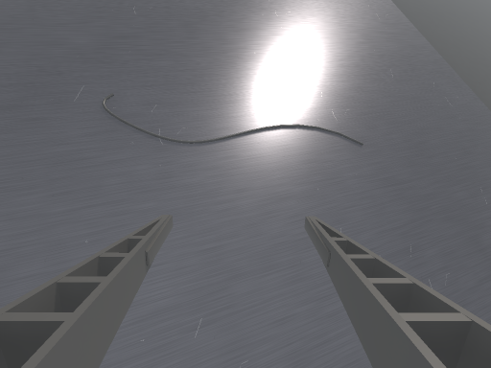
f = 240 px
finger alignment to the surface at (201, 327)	Left: 3.0 cm and down: 10.8 cm.
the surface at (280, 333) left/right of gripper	Right.
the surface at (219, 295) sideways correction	Left: 1.8 cm.
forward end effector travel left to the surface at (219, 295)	5.4 cm.
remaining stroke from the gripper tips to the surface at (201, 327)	3.7 cm.
